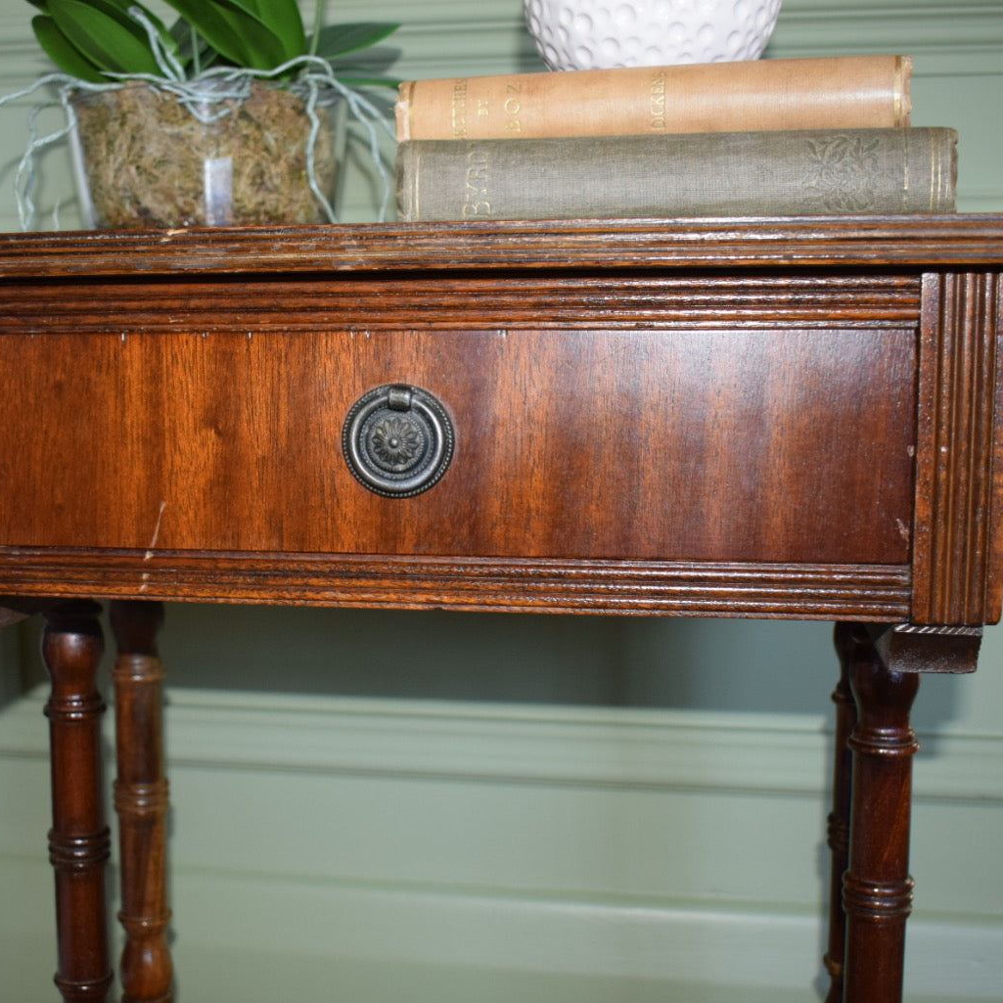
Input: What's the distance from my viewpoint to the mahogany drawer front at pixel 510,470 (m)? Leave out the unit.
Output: 0.598
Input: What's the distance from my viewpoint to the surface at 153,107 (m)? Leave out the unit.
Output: 0.674
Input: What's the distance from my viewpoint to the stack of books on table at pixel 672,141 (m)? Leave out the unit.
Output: 0.603
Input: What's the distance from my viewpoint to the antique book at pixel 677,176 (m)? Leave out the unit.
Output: 0.600
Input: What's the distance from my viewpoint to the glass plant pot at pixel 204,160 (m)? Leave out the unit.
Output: 0.675
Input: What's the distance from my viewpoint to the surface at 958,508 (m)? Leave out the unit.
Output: 0.571
